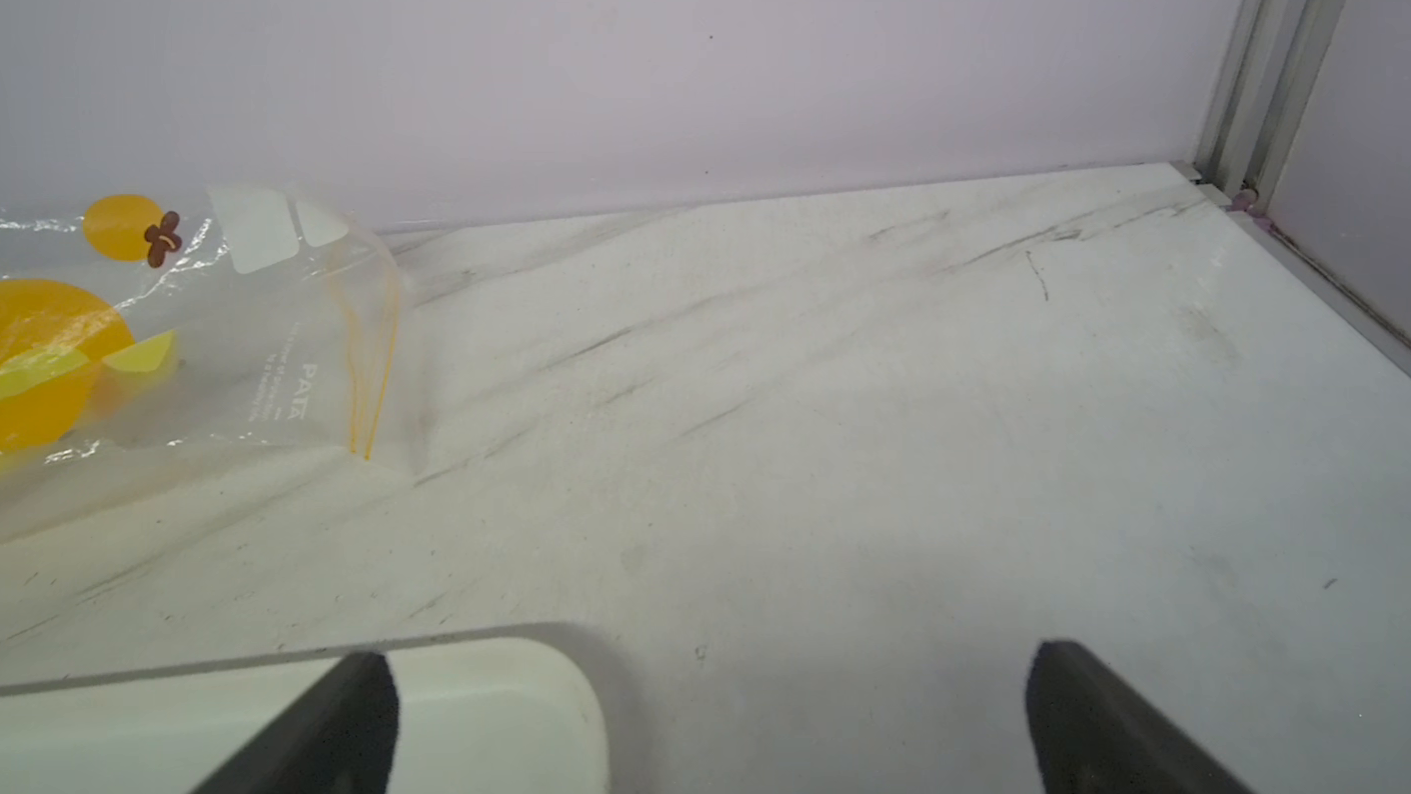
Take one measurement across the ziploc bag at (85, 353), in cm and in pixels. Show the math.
True size ≈ 11.5 cm
Edges: (69, 213), (103, 504)
Size in pixels = √((103 - 69)² + (504 - 213)²) = 293 px
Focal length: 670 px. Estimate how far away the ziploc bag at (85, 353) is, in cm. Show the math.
Depth = focal length · true size / size in pixels = 670 · 11.5 / 293 = 26.3 cm
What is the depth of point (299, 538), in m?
0.243
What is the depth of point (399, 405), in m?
0.292
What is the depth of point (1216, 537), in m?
0.208
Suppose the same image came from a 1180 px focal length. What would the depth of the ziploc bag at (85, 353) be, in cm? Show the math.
Depth = focal length · true size / size in pixels = 1180 · 11.5 / 293 = 46.3 cm
